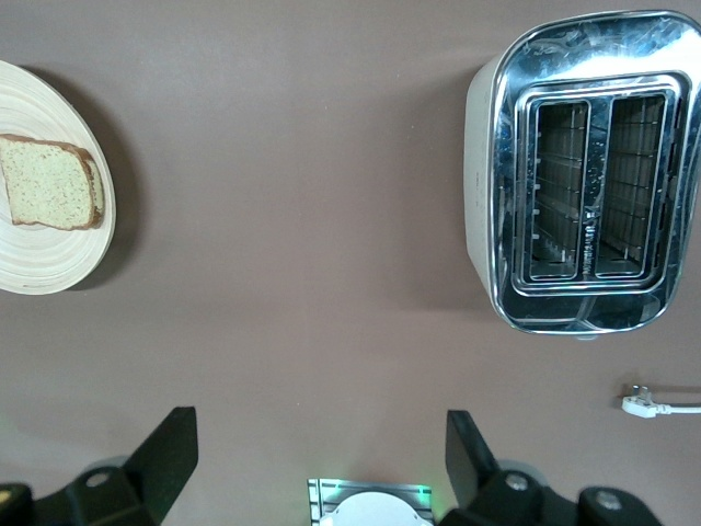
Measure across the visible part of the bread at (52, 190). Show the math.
Actual size ≈ 10.9 cm
Opposite edges: (52, 141), (52, 227)
Size in pixels = 227 - 141 = 86 px
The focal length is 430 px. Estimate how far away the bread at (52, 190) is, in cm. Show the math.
Depth = focal length * actual size / size in pixels = 430 * 10.9 / 86 = 54.5 cm
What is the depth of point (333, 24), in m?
0.475
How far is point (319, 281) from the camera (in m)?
0.573
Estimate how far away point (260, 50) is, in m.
0.492
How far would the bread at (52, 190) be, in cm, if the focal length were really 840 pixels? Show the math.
Depth = focal length * actual size / size in pixels = 840 * 10.9 / 86 = 106.5 cm
